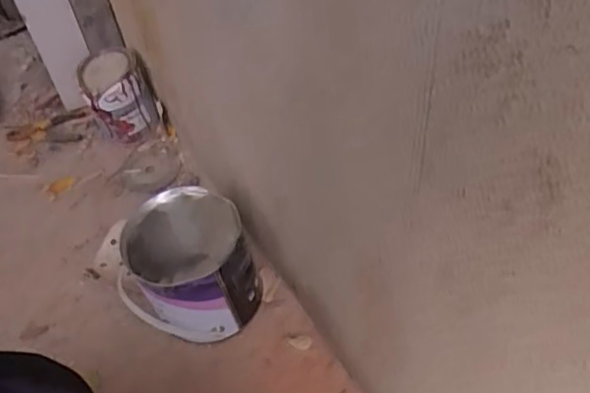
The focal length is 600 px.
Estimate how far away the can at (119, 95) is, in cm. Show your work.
Edges: (100, 50), (139, 142)
True span: about 17.6 cm
Span in pixels = sqrt((139 - 100)^2 + (142 - 50)^2) = 100 px
Distance from the camera = focal length * true span / span in pixels = 600 * 17.6 / 100 = 105.6 cm
